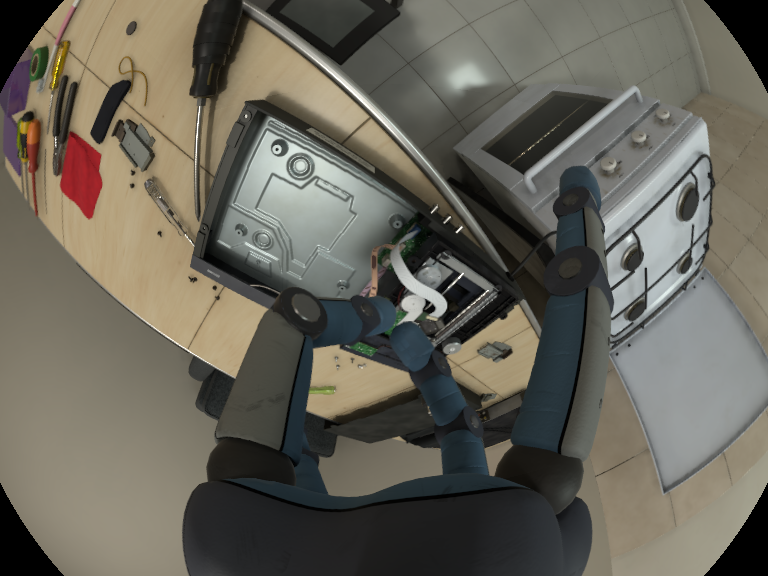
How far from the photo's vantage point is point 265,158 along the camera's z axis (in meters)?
0.215

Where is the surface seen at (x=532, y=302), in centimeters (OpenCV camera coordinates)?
(62.7, 6.1, 97.2)

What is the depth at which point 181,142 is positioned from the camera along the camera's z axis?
0.190 meters

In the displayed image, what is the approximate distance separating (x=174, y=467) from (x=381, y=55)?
7.679ft

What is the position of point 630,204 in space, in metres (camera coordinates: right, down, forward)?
(0.426, -0.144, 0.287)

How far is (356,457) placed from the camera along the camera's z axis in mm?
1503

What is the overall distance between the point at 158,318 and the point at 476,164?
0.940m

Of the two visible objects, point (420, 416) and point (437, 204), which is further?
point (420, 416)

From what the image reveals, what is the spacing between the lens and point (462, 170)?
1069 mm

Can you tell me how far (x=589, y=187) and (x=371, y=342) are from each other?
285mm

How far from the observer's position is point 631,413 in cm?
45.8

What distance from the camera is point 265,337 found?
0.062 meters

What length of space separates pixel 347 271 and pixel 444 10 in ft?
3.771

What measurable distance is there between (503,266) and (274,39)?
0.363 meters

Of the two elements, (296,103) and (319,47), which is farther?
(319,47)

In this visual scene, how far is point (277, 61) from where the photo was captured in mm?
156

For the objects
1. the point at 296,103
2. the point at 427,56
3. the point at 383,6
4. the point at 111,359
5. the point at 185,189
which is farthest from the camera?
the point at 111,359

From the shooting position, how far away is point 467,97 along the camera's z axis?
0.844m

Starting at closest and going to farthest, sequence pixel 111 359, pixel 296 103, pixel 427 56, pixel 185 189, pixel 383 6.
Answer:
1. pixel 296 103
2. pixel 185 189
3. pixel 383 6
4. pixel 427 56
5. pixel 111 359

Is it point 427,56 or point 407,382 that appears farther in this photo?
point 427,56

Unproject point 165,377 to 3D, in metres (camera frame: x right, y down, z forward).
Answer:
(-1.420, 0.582, 1.194)

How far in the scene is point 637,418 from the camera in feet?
1.423

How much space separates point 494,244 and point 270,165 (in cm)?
133.2
